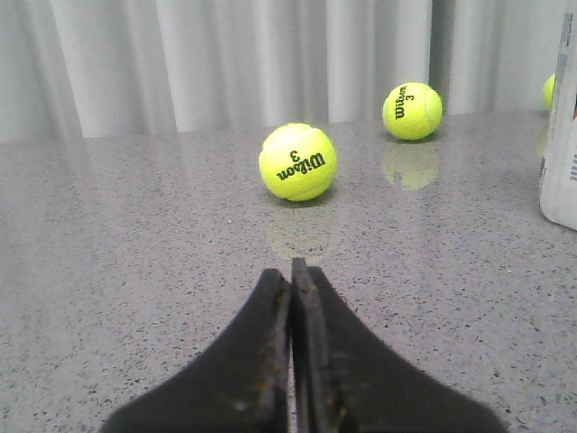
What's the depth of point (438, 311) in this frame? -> 24.1 cm.
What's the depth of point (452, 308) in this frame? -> 24.2 cm.
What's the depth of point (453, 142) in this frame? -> 51.5 cm.
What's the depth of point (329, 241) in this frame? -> 32.2 cm.
